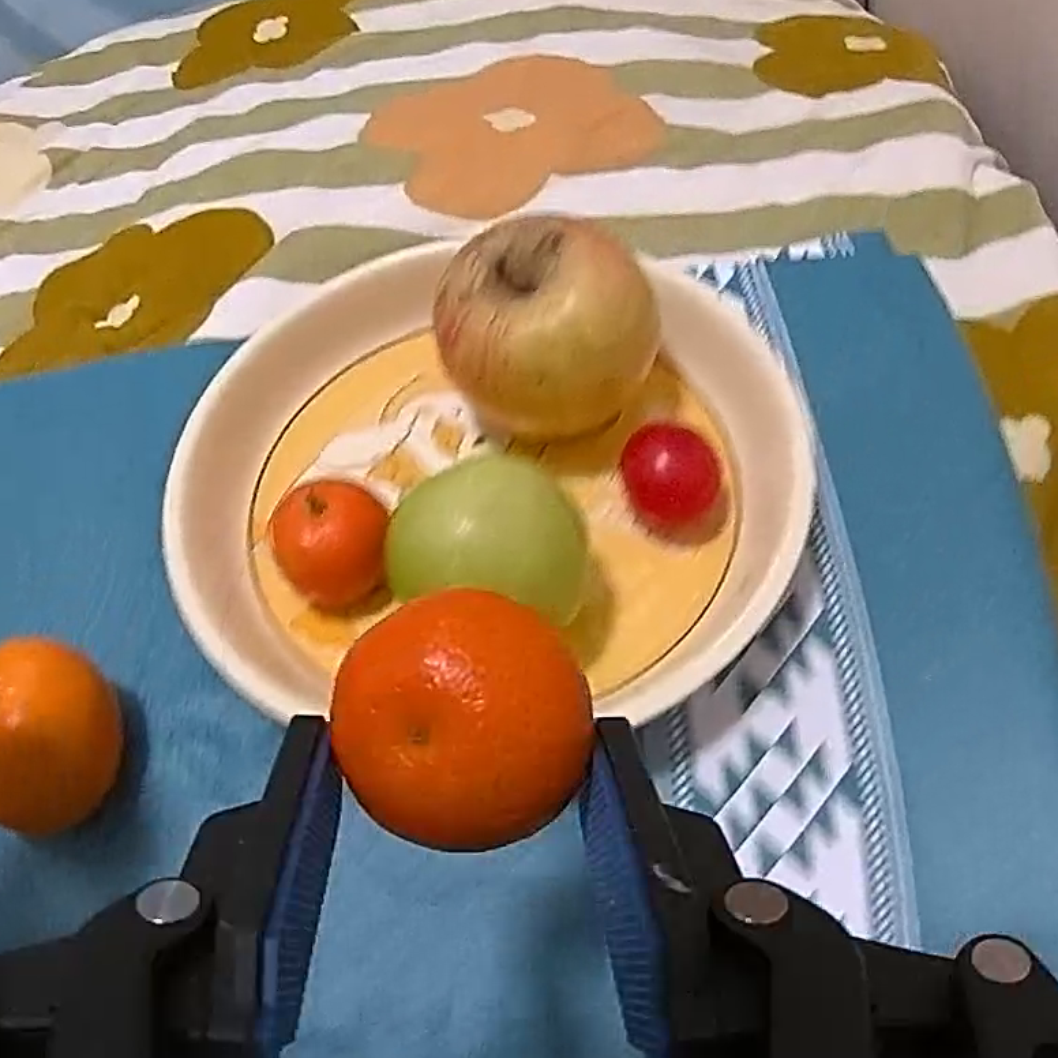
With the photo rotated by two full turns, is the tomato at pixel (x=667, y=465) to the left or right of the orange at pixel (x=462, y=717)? right
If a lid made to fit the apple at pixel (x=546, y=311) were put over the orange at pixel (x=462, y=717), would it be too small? no
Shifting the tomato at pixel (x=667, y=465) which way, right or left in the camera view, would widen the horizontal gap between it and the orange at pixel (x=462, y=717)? right
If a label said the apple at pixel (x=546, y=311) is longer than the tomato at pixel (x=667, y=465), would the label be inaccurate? no
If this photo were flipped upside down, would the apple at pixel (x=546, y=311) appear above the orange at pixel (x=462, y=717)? no
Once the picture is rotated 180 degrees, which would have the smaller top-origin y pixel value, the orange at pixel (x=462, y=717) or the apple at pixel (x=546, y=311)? the orange
